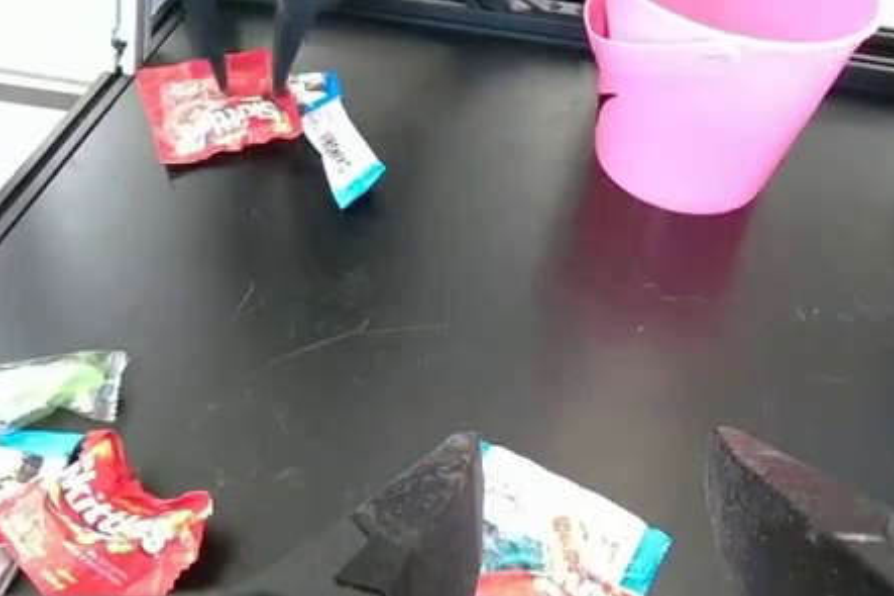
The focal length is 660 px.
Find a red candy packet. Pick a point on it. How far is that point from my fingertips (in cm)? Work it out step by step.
Where the fingertips would meet: at (590, 469), depth: about 10.9 cm
Red candy packet: at (204, 122), depth: about 38.8 cm
Ahead = object depth - fingertip depth = 38.8 - 10.9 = 27.9 cm
Right of the fingertips: about -20.2 cm
Down from the fingertips: about -15.9 cm
Total distance = sqrt(ahead^2 + right^2 + down^2) = sqrt(27.9^2 + (-20.2)^2 + (-15.9)^2) = 37.9 cm
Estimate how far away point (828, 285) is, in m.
0.369
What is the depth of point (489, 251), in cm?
36.1
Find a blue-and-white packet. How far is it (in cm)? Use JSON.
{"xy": [354, 166], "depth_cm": 36.7}
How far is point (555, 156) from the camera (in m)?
0.417
